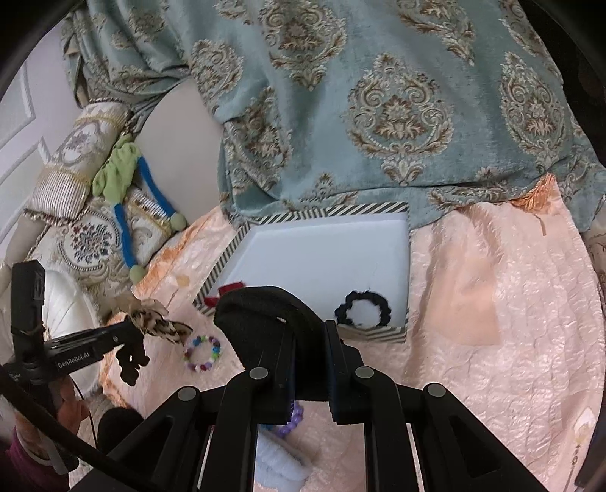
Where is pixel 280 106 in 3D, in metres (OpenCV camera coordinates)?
(-0.050, -0.335, 0.395)

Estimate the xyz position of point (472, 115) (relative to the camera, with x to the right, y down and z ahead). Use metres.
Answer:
(0.285, -0.262, 0.254)

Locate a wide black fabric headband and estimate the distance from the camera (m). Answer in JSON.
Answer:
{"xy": [265, 307], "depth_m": 0.128}

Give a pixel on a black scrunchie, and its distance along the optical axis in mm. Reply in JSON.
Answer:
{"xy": [364, 309], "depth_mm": 283}

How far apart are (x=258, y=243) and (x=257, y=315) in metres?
0.37

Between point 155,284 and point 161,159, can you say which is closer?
point 155,284

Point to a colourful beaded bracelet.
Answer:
[203, 354]

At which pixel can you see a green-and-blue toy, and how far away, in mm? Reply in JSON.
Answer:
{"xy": [125, 182], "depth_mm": 685}

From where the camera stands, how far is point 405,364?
0.21 meters

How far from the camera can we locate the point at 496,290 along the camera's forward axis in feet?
0.71

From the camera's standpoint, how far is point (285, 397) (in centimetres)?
6.6

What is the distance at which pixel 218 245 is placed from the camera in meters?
0.55

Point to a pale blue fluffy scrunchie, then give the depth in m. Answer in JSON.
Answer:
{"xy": [280, 466], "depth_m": 0.146}

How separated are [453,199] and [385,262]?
17.2 centimetres

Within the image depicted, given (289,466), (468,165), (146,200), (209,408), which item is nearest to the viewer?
(209,408)

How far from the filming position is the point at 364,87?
33.6 cm

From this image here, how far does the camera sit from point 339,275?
340 mm

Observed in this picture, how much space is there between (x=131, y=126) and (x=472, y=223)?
1241 mm

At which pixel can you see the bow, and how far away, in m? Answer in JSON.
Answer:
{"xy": [155, 322], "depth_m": 0.184}

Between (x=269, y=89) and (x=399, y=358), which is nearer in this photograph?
(x=399, y=358)

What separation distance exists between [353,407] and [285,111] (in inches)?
19.58

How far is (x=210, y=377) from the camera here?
286mm

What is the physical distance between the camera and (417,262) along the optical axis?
1.011 feet
